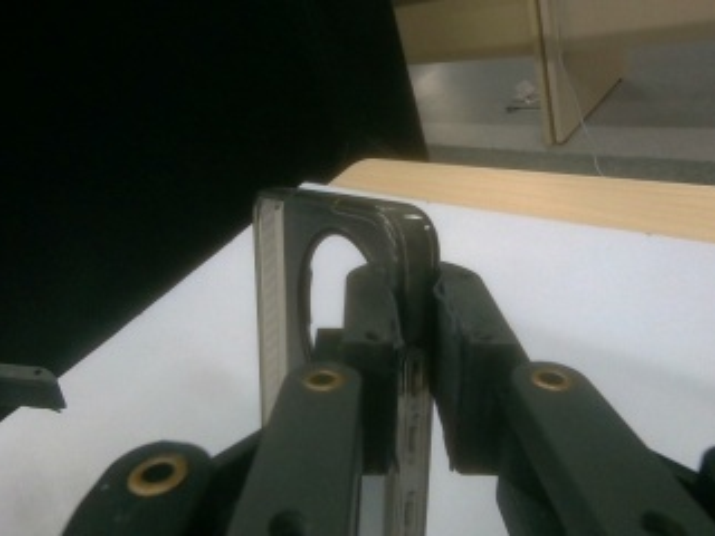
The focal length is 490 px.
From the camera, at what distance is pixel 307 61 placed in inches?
58.42

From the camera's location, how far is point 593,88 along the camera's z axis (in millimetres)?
1745

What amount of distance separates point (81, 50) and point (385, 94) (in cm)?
77.6

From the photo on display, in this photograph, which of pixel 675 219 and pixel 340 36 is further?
pixel 340 36

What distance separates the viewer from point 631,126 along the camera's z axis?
5.420 feet

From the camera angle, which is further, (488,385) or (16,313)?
(16,313)

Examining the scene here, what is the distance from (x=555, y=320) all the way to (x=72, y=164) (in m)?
1.07

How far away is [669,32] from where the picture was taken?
51.71 inches

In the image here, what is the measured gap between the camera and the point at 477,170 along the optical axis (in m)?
0.53

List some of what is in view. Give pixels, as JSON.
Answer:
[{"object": "case", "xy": [275, 293]}]

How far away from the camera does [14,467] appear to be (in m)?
0.38

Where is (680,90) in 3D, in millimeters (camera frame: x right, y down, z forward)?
(1165, -641, 1723)

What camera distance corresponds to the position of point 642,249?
0.33m

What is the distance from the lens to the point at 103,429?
1.251 ft

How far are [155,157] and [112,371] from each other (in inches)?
33.98

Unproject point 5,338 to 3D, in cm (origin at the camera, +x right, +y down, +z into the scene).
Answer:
(-71.8, 14.4, 99.3)

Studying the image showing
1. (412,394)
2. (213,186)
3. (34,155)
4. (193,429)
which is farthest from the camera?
(213,186)

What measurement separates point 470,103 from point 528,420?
2368 millimetres
